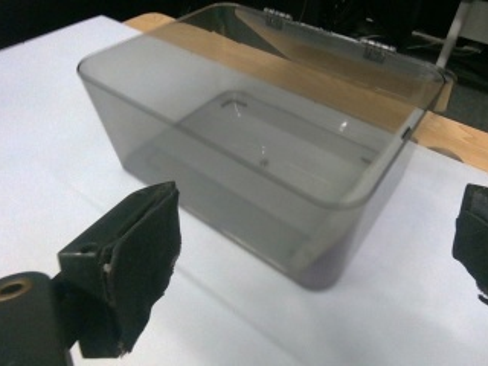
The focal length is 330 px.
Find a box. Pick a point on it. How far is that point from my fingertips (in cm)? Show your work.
Where the fingertips would meet: at (309, 201), depth ≈ 11.2 cm
Box: at (263, 110), depth ≈ 37.2 cm
Ahead = object depth − fingertip depth = 37.2 − 11.2 = 26.0 cm
Right of the fingertips ≈ -3.1 cm
Down from the fingertips ≈ -8.7 cm
Distance = √(ahead² + right² + down²) = √(26.0² + (-3.1)² + (-8.7)²) = 27.6 cm
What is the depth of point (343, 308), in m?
0.224
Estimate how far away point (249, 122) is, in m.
0.357
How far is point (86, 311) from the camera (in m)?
0.063
